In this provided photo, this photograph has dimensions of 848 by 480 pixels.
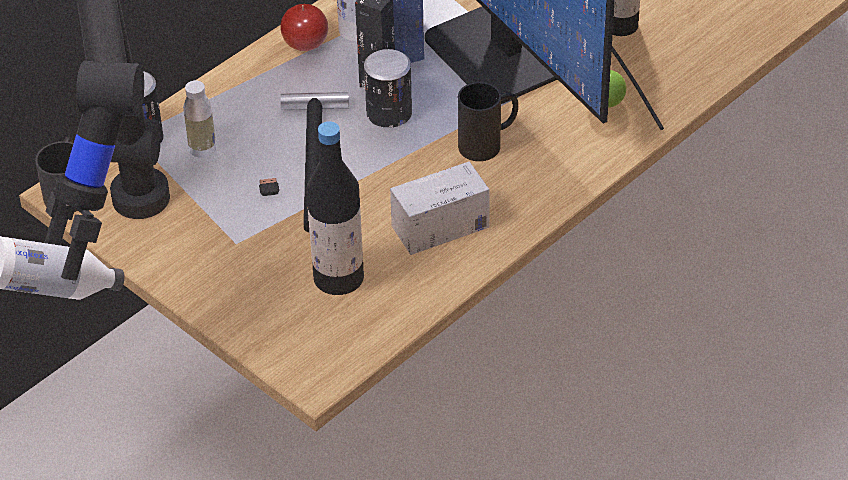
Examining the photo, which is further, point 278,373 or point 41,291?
point 278,373

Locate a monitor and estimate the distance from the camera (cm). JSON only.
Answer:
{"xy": [532, 47], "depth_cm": 338.4}

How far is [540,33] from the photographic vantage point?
3.340 metres

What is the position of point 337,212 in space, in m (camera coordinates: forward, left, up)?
(3.017, 0.124, 0.039)

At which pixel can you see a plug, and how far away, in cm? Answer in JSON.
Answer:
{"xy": [269, 187], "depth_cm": 329.1}

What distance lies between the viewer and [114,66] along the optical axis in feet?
8.993

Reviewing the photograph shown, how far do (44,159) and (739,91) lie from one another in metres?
1.129

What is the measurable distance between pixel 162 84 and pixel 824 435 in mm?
1388

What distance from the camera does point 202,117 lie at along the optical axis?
3294mm

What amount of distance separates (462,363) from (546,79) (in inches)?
31.61

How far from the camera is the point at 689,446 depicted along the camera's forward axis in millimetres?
3918

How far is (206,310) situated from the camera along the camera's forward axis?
3.123 m

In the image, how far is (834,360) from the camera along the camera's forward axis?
13.317ft

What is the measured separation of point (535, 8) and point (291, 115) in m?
0.434

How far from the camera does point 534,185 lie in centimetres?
329.7

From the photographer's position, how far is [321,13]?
3501 mm

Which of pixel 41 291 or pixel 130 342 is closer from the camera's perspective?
pixel 41 291

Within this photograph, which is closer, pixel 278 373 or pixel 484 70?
pixel 278 373

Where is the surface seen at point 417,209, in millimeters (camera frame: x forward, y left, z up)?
(3146, 10, 45)
